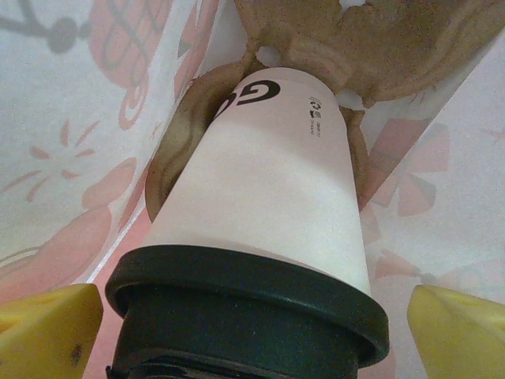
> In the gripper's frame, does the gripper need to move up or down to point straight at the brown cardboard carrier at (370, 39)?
up
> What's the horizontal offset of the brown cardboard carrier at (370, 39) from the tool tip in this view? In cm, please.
6.0 to the right
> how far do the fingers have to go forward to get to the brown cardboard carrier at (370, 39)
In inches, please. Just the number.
4.4
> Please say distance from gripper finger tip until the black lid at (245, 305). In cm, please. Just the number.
2.4
